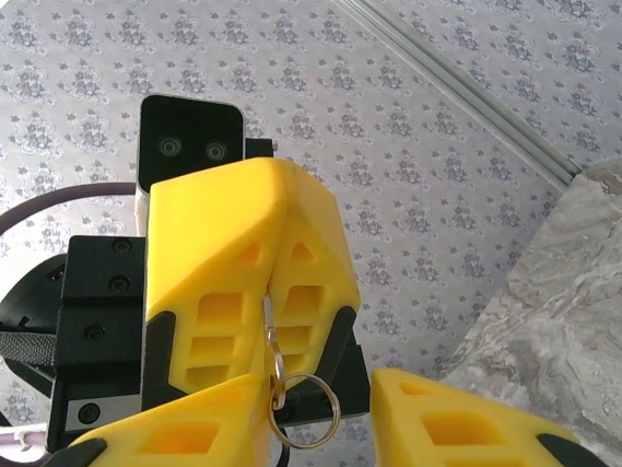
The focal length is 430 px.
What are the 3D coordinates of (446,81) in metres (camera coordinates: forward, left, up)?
(0.756, -0.243, 0.272)

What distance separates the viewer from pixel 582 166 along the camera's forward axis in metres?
0.745

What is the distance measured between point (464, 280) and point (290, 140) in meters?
0.394

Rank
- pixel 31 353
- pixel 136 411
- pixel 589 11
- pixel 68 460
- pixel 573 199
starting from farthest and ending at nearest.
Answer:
pixel 573 199
pixel 589 11
pixel 31 353
pixel 136 411
pixel 68 460

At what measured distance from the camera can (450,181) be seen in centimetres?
76.5

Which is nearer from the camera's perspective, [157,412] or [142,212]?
[157,412]

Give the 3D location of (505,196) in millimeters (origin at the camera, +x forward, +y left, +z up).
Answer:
(774, -357, 68)

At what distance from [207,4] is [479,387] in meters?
0.751

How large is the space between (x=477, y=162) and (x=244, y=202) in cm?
76.4

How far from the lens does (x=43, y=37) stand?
0.714 meters

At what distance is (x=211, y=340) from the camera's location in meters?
0.103

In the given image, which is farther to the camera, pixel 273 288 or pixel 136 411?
pixel 136 411

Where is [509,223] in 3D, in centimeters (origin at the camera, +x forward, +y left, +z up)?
(77.2, -36.3, 1.8)

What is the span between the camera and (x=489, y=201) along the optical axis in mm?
770

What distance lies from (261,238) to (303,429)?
0.702 meters

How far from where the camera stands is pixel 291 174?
0.292ft

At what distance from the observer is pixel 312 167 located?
74.1 centimetres

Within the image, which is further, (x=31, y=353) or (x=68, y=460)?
(x=31, y=353)

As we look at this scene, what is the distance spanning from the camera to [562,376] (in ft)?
1.480

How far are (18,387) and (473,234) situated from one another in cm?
78.9

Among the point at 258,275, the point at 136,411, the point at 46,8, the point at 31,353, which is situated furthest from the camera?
the point at 46,8

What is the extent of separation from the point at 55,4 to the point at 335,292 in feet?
2.818

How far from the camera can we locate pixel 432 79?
0.768 metres
